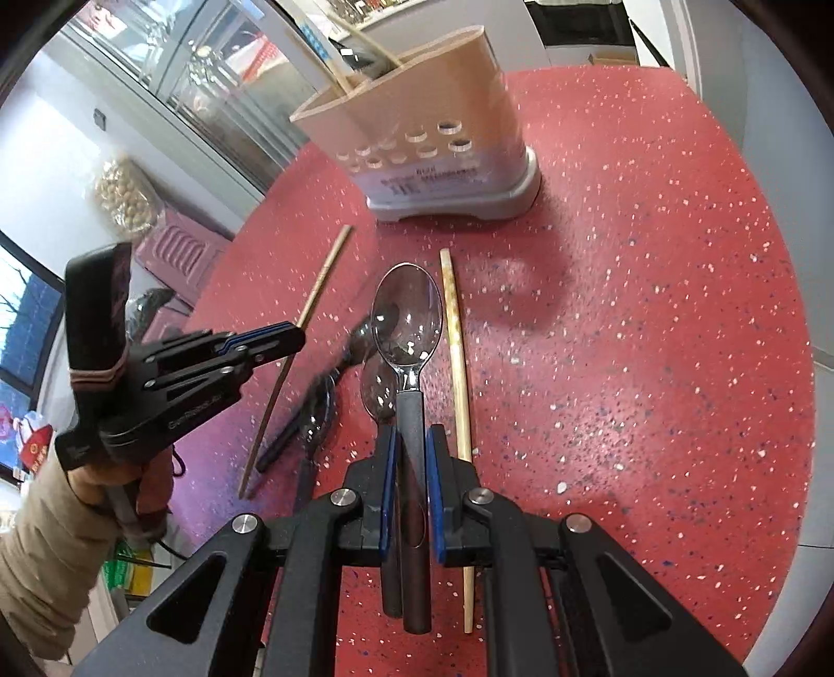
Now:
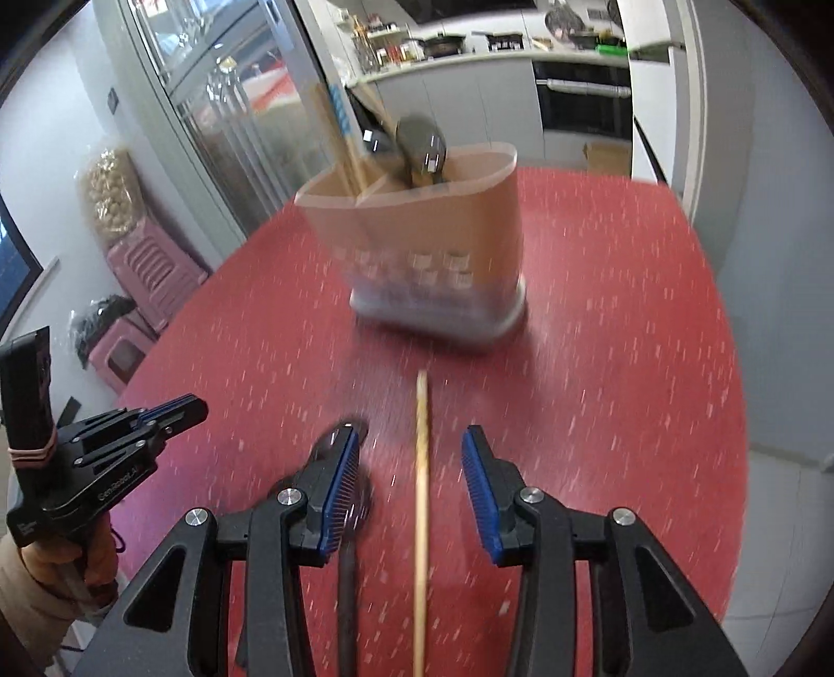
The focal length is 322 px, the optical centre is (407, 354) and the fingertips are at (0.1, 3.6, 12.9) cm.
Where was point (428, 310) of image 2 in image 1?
[440, 190]
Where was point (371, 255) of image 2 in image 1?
[372, 150]
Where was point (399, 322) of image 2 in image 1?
[416, 210]
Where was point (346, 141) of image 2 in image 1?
[326, 64]
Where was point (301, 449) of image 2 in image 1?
[336, 346]
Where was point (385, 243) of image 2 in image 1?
[380, 133]
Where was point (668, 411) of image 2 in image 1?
[709, 257]
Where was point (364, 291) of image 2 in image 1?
[377, 189]
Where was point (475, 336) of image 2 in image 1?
[492, 206]
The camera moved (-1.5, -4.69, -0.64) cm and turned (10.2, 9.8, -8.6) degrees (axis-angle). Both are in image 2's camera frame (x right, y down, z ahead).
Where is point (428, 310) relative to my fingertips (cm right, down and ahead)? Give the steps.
Match in image 1: (440, 190)
Lens distortion: too large to triangulate
Depth by eye ~ 22.7 cm
Right of the camera = (x - centre x) * depth / focal length = (428 - 407) * 22.7 / 322 = 1.5 cm
Down from the camera = (y - centre y) * depth / focal length = (310 - 354) * 22.7 / 322 = -3.1 cm
Offset = (right, down, depth) - fingertips = (1.5, -3.1, 22.7) - (0.1, 3.6, 12.9) = (1.4, -6.7, 9.8) cm
Between the fingers? no
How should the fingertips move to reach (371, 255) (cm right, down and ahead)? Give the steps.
Match in image 1: (372, 150)
Lens distortion: too large to triangulate
Depth by eye ~ 20.6 cm
Right of the camera ~ -2.4 cm
Down from the camera ~ -6.6 cm
Offset = (right, down, depth) - fingertips = (-2.4, -6.6, 20.6) - (0.1, 3.6, 12.9) = (-2.5, -10.2, 7.7) cm
Between the fingers? no
